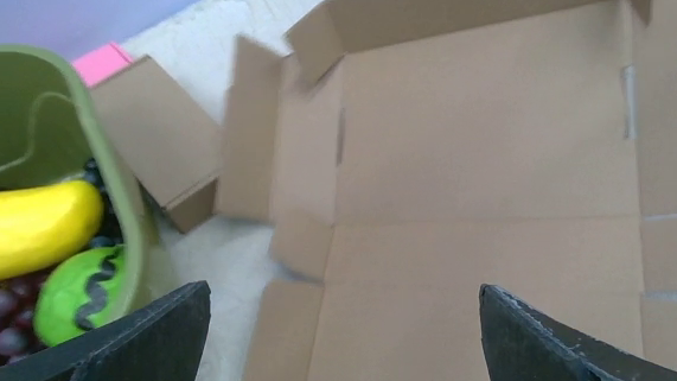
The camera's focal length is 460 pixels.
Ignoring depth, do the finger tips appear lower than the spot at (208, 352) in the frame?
No.
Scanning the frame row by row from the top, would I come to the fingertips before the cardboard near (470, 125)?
No.
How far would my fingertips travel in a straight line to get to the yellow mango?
Roughly 0.299 m.
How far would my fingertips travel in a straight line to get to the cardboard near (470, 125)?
Roughly 0.300 m.
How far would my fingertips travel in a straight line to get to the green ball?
Roughly 0.227 m.
